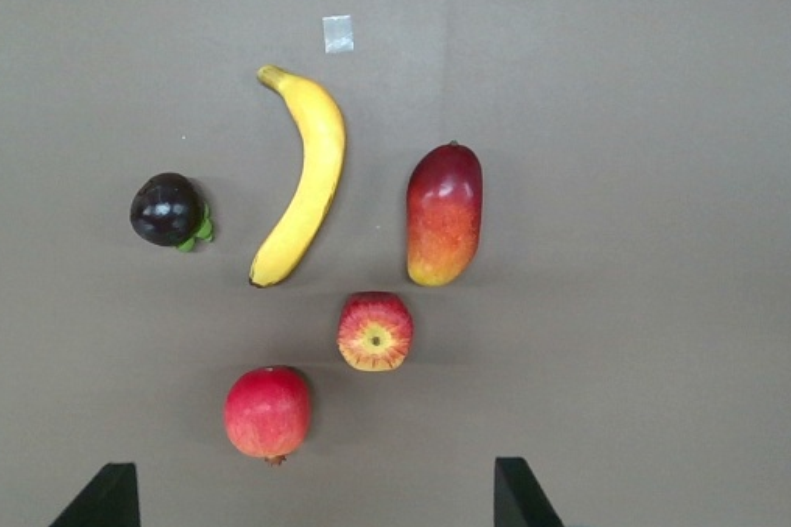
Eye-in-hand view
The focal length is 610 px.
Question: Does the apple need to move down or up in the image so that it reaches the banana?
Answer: up

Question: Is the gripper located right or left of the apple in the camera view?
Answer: left

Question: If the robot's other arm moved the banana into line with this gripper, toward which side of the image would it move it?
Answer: right

